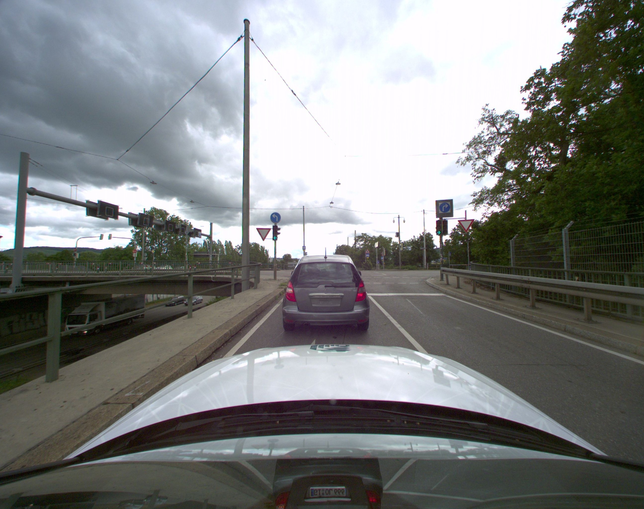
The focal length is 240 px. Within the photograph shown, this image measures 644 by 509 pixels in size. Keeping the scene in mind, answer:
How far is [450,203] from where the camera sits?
532 inches

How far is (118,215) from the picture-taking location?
22578mm

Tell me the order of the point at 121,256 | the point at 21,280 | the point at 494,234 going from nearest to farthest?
the point at 494,234 < the point at 21,280 < the point at 121,256

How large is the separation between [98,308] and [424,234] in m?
50.5

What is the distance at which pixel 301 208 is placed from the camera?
148ft

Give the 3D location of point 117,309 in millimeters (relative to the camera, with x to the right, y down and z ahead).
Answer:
(-24179, 6478, 29111)

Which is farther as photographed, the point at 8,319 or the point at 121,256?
the point at 121,256

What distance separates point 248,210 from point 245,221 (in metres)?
0.50

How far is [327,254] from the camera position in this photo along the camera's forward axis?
17.8 ft

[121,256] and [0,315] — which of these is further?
[121,256]

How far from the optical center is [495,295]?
24.9 feet

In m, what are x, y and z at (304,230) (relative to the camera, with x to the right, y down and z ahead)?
(-3.25, -4.44, 45.24)

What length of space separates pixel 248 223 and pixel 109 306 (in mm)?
28757

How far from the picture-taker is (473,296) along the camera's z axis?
316 inches

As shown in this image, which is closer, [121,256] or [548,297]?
[548,297]

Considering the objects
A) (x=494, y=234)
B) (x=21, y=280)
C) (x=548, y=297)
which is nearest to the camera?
(x=548, y=297)

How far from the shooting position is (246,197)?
10364 millimetres

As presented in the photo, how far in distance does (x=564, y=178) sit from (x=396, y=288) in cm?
727

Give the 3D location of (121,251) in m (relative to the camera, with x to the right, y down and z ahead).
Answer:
(-48.39, -0.68, 59.11)

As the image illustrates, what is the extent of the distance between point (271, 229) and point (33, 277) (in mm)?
15882

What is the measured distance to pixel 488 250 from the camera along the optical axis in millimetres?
13421

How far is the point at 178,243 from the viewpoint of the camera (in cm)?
7491

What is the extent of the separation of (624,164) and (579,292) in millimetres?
4839
